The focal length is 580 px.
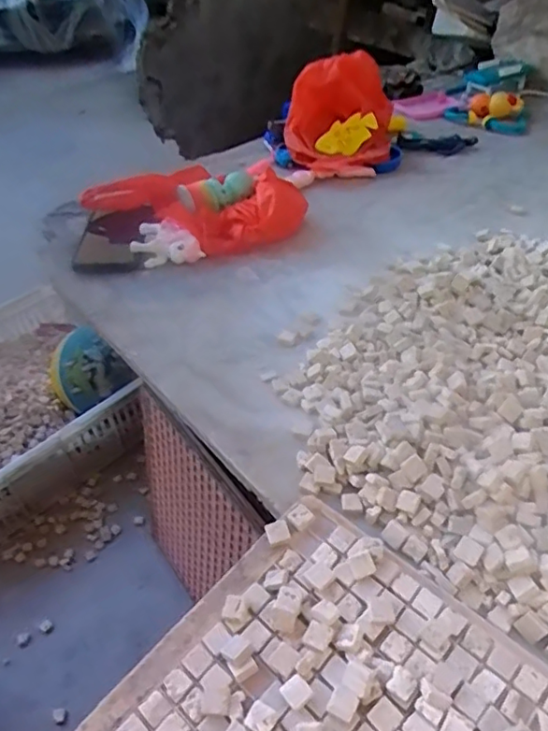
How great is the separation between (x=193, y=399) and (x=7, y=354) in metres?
0.747

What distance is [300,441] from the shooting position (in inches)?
19.53

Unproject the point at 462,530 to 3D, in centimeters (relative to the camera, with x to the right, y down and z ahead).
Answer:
(13.4, 11.8, 41.7)

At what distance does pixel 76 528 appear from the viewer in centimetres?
100.5

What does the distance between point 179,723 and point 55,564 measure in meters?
0.696

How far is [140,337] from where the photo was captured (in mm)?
613

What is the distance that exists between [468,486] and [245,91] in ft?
4.483

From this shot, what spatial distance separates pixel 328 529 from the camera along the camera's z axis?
43.0cm

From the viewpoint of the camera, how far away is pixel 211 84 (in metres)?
1.410

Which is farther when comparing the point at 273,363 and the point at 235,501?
the point at 235,501

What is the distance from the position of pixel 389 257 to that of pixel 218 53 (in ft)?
2.957

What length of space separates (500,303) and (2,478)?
765 mm

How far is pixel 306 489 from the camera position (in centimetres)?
46.1

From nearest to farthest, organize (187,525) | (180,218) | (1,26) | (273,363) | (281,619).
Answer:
(281,619), (273,363), (180,218), (187,525), (1,26)

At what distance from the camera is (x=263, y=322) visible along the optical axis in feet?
2.041

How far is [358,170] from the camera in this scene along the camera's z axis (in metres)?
0.854

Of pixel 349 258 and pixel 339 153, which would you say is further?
pixel 339 153

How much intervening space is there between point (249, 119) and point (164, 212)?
1.020m

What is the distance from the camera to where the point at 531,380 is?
509 millimetres

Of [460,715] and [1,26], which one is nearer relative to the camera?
[460,715]

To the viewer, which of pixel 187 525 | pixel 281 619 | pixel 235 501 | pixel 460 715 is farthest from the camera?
pixel 187 525

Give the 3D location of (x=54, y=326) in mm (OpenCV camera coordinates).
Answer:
(-461, -82, 1228)

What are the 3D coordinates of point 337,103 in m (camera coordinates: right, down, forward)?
(0.091, -0.377, 0.839)
